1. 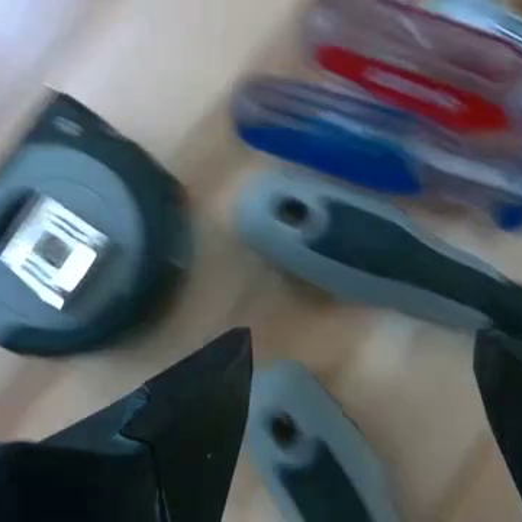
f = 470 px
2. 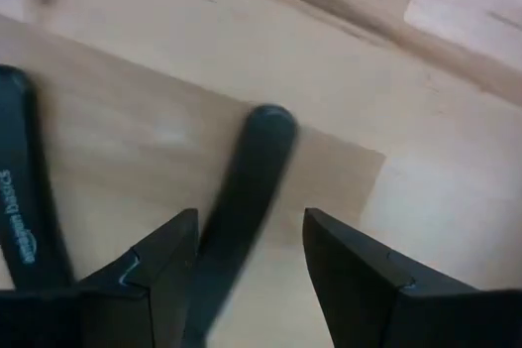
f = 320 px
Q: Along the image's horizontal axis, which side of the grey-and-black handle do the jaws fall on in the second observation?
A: right
